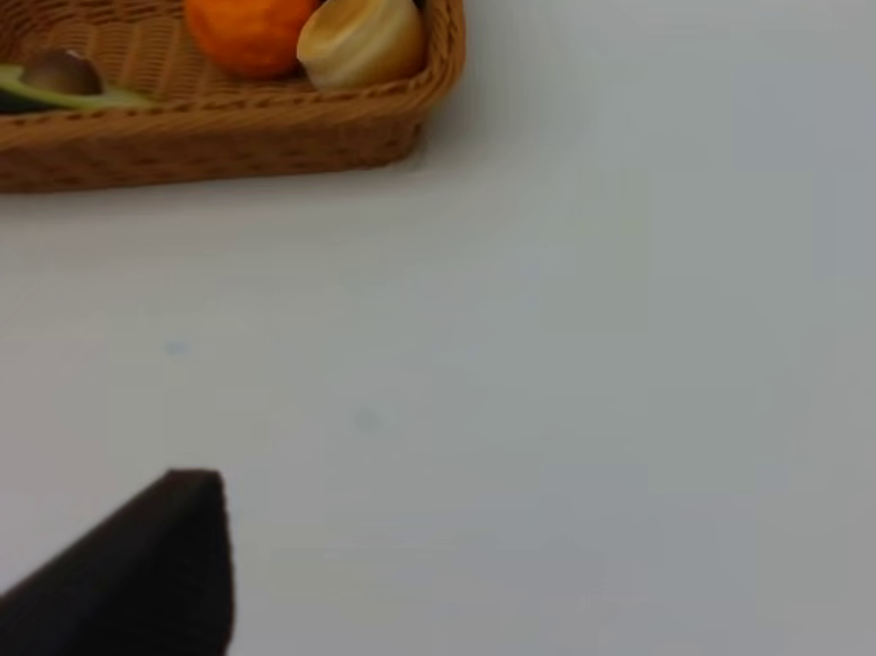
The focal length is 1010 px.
What's the depth of the light tan basket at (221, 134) in this frame?
[a] 1693 millimeters [b] 904 millimeters [c] 482 millimeters
-> [c] 482 millimeters
Lateral offset direction of the light tan basket relative to the TCP: left or right?
[a] right [b] left
-> [b] left
